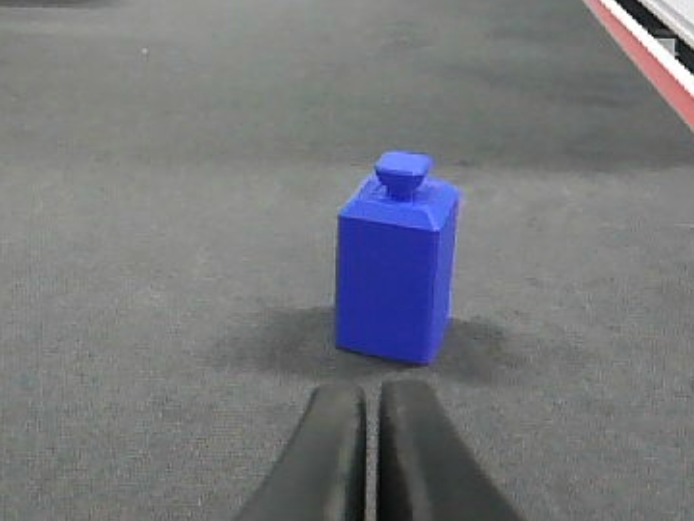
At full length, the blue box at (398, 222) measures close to 0.093 m.
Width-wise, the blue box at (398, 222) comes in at 0.052 m.
